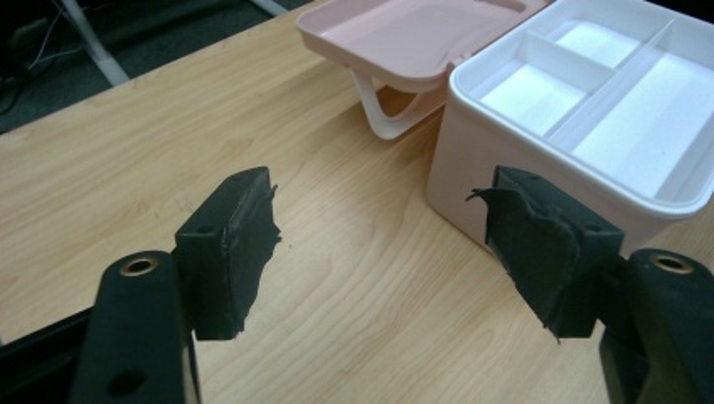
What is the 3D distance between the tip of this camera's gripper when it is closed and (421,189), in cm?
25.4

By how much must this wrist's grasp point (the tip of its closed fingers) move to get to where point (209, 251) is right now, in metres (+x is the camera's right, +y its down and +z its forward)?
(-0.034, 0.015, -0.035)

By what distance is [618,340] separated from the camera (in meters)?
0.067

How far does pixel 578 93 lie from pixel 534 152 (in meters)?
0.098

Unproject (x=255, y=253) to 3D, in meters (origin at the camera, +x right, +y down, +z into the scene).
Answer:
(-0.025, 0.013, 0.090)

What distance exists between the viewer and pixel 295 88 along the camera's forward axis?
0.439m

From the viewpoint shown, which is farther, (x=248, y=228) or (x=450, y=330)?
(x=450, y=330)

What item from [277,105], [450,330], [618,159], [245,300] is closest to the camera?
[245,300]

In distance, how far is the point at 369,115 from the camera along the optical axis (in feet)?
1.088

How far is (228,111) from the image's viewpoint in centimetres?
41.2

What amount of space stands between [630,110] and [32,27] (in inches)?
84.51

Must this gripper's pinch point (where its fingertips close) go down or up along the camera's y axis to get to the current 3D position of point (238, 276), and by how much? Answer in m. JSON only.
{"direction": "down", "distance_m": 0.021}

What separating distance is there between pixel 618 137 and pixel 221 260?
10.97 inches

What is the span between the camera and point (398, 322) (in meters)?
0.280

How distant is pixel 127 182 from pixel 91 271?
3.67 inches

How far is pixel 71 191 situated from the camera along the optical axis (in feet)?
1.131

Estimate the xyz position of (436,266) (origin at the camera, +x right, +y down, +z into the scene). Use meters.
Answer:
(0.067, 0.054, 0.307)

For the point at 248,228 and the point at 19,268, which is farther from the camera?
the point at 19,268

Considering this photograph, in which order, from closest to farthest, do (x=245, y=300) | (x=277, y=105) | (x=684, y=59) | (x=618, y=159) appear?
(x=245, y=300)
(x=618, y=159)
(x=684, y=59)
(x=277, y=105)

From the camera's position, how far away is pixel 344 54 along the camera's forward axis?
301mm

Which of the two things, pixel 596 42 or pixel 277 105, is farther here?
pixel 277 105

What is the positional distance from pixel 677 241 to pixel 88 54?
6.452ft

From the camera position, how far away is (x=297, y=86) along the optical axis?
0.440 meters

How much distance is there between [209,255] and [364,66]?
25.0 cm

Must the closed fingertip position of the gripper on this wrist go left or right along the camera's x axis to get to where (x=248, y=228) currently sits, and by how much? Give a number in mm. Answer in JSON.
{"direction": "left", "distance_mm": 30}

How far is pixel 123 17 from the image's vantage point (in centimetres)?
170.8

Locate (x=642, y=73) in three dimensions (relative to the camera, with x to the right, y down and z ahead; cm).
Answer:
(23.0, -10.4, 29.2)
